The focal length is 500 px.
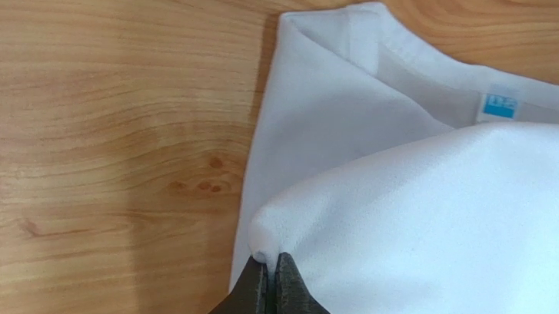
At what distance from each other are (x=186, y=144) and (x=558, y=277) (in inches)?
7.41

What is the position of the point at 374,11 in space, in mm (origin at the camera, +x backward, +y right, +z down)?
(-222, 41, -63)

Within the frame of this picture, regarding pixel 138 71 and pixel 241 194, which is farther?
pixel 241 194

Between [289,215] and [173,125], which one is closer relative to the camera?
[289,215]

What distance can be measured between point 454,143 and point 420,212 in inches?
1.18

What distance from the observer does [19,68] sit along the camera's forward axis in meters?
0.18

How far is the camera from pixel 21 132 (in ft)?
0.61

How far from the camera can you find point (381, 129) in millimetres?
227

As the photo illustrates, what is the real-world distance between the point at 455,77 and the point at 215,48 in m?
0.12

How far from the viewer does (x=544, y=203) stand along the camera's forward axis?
22.1cm

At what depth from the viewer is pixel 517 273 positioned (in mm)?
231

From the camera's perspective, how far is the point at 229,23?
0.20m

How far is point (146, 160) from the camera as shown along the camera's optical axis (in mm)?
204

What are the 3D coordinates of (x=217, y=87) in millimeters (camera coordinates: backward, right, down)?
(-208, -26, -28)

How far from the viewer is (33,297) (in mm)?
198

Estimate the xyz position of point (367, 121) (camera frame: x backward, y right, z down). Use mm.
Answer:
(-225, 39, -15)

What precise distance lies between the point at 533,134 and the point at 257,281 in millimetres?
151

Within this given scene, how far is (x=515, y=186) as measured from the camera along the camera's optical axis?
214 mm

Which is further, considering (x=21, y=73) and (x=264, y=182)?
(x=264, y=182)

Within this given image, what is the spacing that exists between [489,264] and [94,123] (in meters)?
0.18
